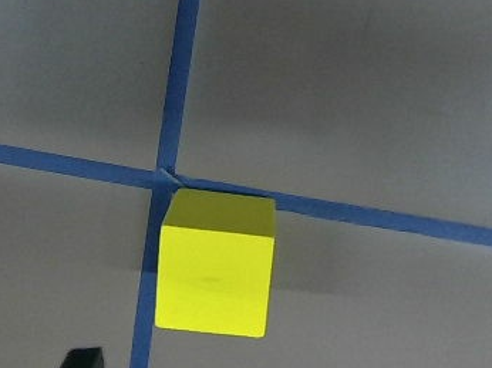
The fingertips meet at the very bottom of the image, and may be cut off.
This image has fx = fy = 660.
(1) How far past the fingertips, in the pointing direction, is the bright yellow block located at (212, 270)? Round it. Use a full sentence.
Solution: The forward offset of the bright yellow block located at (212, 270) from the gripper's fingertips along the tool axis is 13 centimeters.
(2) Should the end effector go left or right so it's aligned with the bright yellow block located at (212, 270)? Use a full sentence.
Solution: To center on the bright yellow block located at (212, 270), the arm must translate left.
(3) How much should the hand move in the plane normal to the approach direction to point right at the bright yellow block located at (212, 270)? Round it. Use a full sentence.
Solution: Aligning the claw with the bright yellow block located at (212, 270) in gripper coordinates takes 3 centimeters left and 2 centimeters down.
